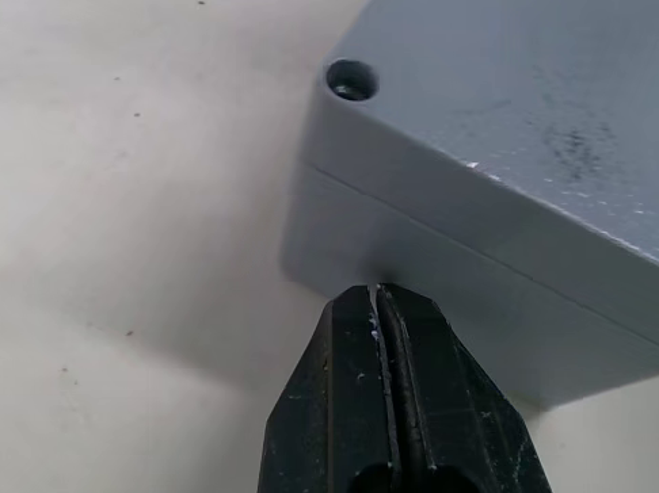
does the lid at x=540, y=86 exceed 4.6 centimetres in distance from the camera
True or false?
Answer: true
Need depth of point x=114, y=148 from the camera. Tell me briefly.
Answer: The depth is 12.4 centimetres.
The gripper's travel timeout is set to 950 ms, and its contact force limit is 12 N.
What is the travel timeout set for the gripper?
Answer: The travel timeout is set to 950 ms.
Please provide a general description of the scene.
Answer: A grey box with a seam along its side and a round recess at one corner rests on a pale, lightly speckled surface. The black jaws of a gripper extend from the bottom of the view towards the side of the box. The top of the box shows scuff marks and worn edges.
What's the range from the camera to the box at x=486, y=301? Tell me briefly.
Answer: Its depth is about 8.7 centimetres.
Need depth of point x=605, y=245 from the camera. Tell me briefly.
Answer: Approximately 6.8 centimetres.
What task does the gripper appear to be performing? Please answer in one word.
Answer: Pushing
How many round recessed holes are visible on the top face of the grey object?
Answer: One hole
